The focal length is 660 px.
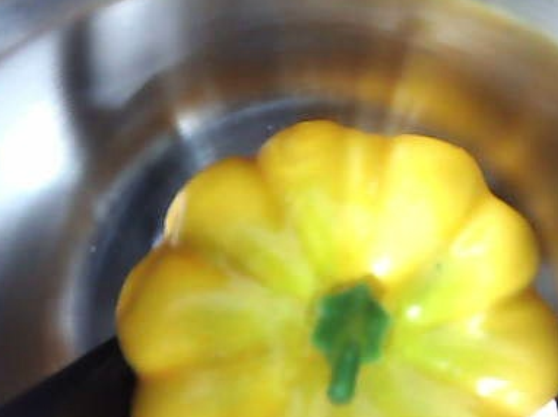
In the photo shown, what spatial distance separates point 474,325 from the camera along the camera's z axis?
0.11 meters

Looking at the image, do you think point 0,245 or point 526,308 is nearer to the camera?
point 526,308

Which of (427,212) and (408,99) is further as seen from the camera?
(408,99)

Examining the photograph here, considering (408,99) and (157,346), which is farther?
(408,99)

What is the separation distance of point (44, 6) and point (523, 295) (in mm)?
95

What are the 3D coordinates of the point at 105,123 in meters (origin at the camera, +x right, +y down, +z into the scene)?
(-0.034, -0.017, 0.134)

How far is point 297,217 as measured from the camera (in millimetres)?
111

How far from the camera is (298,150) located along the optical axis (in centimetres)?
11.3

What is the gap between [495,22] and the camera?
0.12 meters

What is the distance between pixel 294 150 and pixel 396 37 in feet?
0.12

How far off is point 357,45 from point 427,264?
0.160 ft

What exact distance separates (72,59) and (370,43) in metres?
0.06

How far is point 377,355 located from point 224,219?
0.111 feet

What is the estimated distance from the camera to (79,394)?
101 millimetres

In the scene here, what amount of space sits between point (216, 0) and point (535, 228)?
0.08 m

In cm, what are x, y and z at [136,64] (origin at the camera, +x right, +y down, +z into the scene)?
(-2.7, -2.8, 12.8)

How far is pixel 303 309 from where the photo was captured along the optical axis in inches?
4.30

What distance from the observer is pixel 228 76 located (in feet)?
0.45

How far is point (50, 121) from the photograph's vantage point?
12.9cm

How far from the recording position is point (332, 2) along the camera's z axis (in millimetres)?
123

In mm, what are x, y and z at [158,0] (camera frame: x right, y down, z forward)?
(-21, -37, 120)
